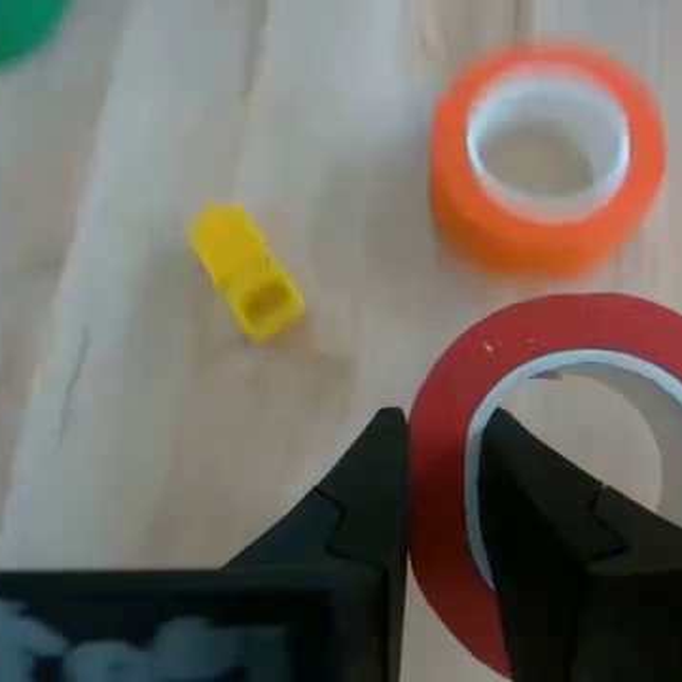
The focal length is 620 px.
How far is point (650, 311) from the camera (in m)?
0.101
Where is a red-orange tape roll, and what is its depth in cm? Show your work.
Location: (557, 86)
Edge pixels: (432, 160), (664, 160)
Size in the image = 664 - 432 = 232 px
Actual size ≈ 6.0 cm
Distance = focal length * actual size / size in the image = 620 * 6.0 / 232 = 16.0 cm
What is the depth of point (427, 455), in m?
0.097
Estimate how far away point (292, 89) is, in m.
0.195
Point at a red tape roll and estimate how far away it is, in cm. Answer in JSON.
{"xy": [567, 330], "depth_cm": 10.1}
